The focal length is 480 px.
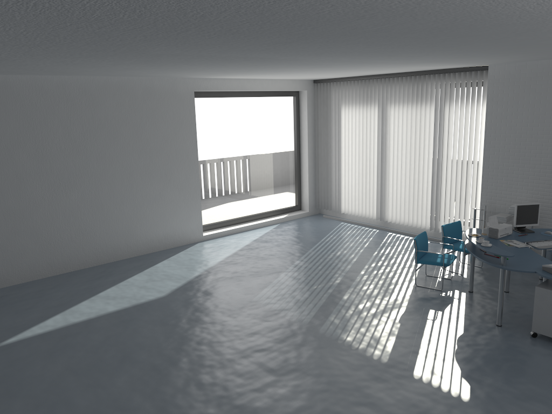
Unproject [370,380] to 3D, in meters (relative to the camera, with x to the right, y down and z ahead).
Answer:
(0.91, 1.69, 4.65)

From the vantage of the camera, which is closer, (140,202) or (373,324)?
(373,324)

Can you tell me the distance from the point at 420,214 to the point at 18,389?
7.49m

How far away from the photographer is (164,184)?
8.97 metres

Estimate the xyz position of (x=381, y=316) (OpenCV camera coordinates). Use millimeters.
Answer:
(1336, 1383, 6029)

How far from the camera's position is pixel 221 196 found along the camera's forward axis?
10259mm

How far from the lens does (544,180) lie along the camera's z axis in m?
7.56

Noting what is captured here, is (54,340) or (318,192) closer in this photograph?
(54,340)

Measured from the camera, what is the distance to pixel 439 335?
5.50 metres

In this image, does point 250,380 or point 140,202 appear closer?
point 250,380

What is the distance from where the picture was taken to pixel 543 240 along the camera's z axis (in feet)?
21.4

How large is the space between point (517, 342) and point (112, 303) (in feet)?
16.9

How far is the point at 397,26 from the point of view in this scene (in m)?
3.60

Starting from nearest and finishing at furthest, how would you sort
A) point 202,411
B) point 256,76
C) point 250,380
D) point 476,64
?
point 202,411 < point 250,380 < point 476,64 < point 256,76

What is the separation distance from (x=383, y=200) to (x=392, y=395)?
621 centimetres

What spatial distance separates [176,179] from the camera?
9.13 m

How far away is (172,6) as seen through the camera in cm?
268

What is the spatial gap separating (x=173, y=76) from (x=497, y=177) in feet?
19.4

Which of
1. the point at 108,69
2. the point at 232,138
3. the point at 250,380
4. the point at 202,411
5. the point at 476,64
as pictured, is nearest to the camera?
the point at 202,411

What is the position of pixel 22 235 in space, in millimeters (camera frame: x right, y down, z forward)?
(-3975, 445, 7509)

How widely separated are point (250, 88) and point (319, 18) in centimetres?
695

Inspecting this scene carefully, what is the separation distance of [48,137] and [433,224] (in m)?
7.09

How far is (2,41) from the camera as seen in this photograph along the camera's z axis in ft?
12.4
